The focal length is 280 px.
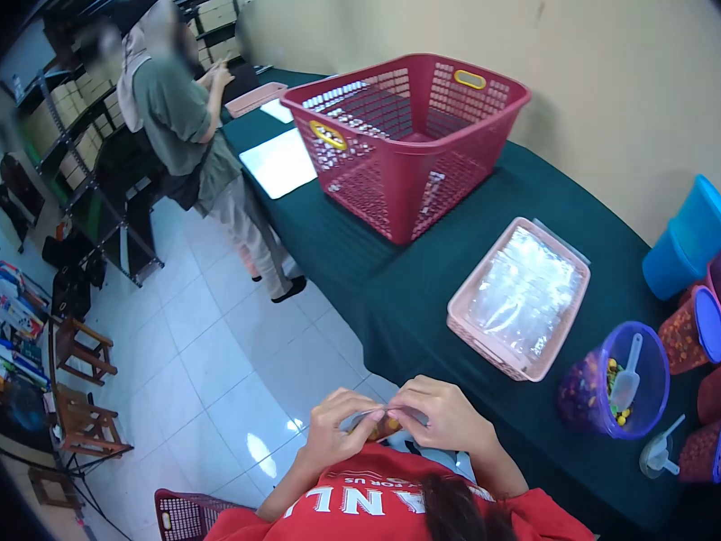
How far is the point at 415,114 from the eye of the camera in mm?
830

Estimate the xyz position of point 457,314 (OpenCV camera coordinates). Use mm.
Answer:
(194, 90, 531)

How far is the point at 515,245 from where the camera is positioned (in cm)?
53.4

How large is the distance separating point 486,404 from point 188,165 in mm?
966

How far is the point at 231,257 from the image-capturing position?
1649 millimetres

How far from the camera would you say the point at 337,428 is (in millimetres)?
255

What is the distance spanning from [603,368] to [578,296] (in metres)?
0.219

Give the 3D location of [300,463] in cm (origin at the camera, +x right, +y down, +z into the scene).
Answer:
(-7.3, 22.5, 26.1)

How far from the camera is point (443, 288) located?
0.558 m

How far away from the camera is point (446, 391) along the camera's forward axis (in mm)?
248

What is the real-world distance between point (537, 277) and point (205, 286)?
5.636 feet

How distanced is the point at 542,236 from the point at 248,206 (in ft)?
3.144

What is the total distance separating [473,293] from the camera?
20.97 inches

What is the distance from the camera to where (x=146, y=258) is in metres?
1.597

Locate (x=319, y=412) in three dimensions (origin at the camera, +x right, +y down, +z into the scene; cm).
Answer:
(-4.5, 14.9, 26.3)

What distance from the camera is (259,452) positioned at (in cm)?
109.7
